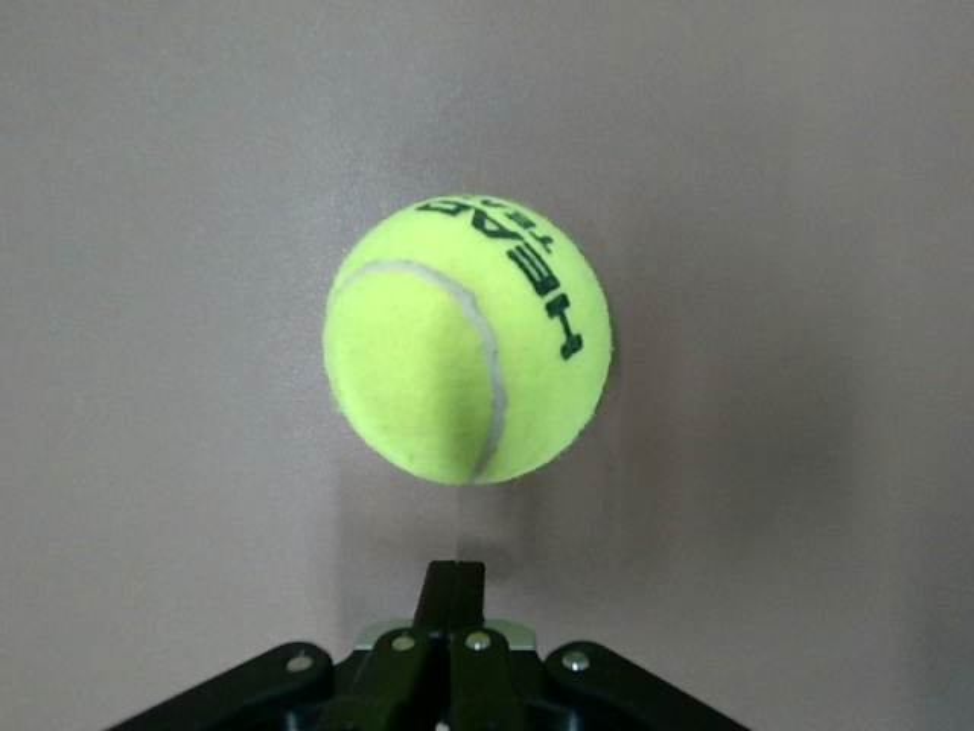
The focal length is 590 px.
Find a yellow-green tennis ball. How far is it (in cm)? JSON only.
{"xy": [467, 334], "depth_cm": 11.4}
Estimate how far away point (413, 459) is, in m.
0.128
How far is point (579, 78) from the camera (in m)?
0.161
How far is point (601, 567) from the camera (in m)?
0.171
